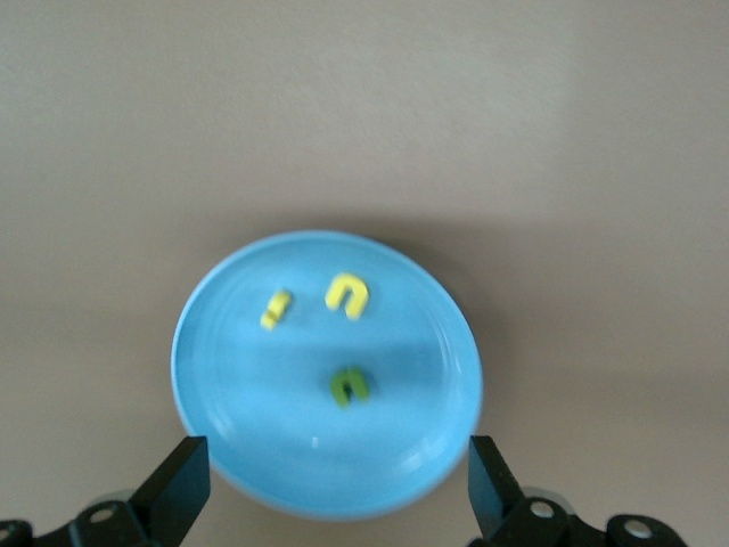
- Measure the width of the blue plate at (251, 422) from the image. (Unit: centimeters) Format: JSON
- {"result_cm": 19.5}
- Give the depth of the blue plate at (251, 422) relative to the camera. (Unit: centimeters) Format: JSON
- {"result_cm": 30.9}
